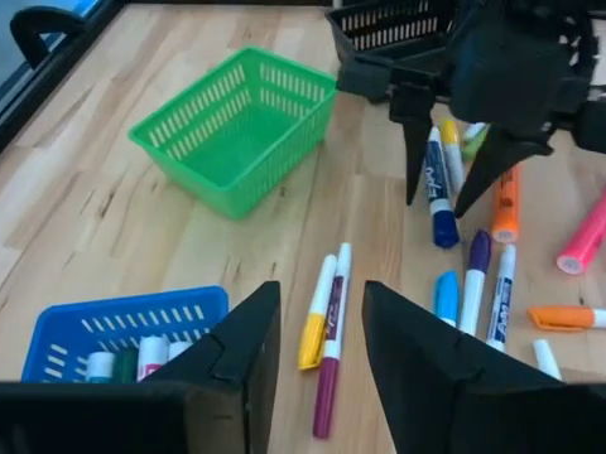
Q: Should the hand be moved left or right to match up with the pink Sharpie @ <575, 259>?
A: right
Q: Is the gripper going to be short of the blue marker @ <445, 231> even after moving 8.2 cm in the direction it points?
A: yes
Q: From the tips of the fingers, how far forward along the approach axis is the pink Sharpie @ <575, 259>? Measure in cm.
A: roughly 16.2 cm
Q: Looking at the image, is the blue marker @ <445, 231> situated on the gripper's left or right?
A: right
